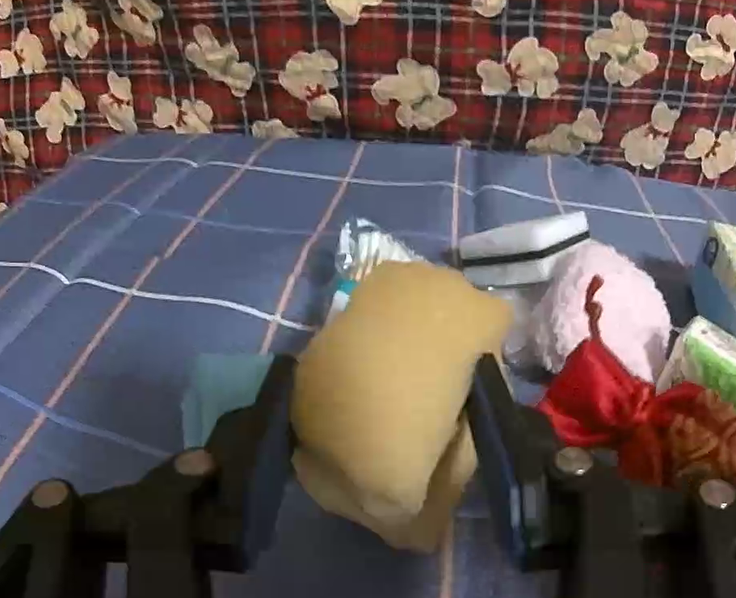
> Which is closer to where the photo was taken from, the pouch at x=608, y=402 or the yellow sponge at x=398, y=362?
yellow sponge
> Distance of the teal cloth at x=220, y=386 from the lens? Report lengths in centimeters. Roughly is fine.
19
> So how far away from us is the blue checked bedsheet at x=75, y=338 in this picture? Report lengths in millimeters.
223
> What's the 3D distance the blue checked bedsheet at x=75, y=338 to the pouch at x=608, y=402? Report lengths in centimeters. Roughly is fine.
24
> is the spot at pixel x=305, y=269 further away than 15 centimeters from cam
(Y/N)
Y
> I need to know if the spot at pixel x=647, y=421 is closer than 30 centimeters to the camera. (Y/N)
Y
